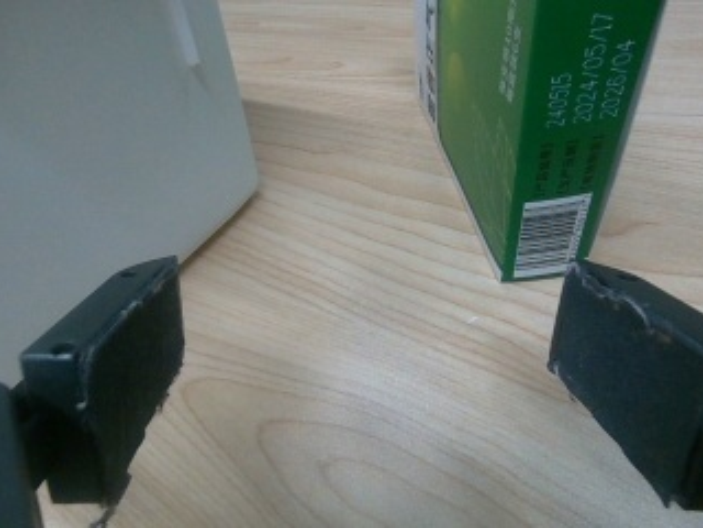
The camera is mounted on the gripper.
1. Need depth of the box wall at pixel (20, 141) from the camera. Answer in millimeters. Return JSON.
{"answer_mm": 115}
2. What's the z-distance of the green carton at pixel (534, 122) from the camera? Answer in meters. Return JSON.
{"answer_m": 0.12}
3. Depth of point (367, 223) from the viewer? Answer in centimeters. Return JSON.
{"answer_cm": 19}
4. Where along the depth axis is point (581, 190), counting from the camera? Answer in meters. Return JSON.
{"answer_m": 0.14}
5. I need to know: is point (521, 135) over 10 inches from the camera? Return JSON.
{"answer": false}
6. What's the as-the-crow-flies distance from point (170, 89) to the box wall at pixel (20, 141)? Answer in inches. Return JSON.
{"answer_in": 2}
